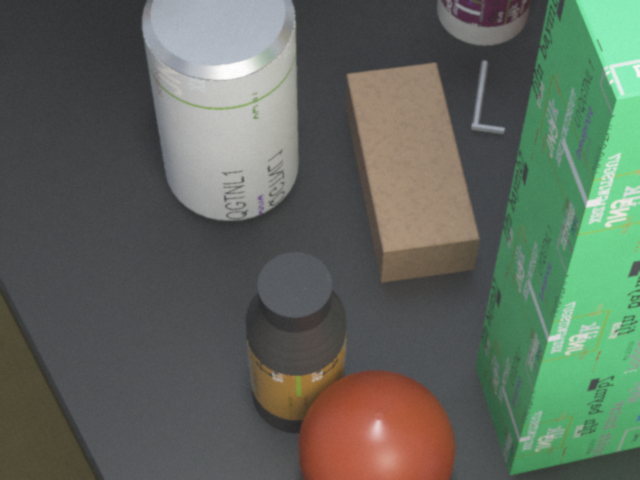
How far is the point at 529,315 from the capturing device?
57.6 cm

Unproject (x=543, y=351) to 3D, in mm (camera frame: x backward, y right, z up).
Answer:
(-565, 84, -42)

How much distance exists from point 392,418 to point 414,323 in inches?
4.08

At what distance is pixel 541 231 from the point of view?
535 mm

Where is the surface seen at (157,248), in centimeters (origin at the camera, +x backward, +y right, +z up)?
(-72.9, -7.9, -0.4)

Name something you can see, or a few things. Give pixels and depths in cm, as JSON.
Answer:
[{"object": "box", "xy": [411, 173], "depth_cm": 71.5}, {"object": "bottle", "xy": [294, 338], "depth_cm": 61.1}]

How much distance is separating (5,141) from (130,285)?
0.354 ft

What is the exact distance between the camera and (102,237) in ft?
2.402

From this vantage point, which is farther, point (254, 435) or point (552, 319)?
point (254, 435)

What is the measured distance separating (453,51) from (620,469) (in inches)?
9.55

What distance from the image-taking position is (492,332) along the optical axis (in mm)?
646

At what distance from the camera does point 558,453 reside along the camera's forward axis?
65.9 centimetres

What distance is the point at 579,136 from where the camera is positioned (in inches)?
18.43

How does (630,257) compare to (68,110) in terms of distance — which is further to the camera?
(68,110)

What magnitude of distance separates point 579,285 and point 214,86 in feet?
0.641

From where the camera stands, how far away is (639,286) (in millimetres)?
534

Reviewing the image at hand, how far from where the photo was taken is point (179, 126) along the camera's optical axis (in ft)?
2.212

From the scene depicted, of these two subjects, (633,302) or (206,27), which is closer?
(633,302)
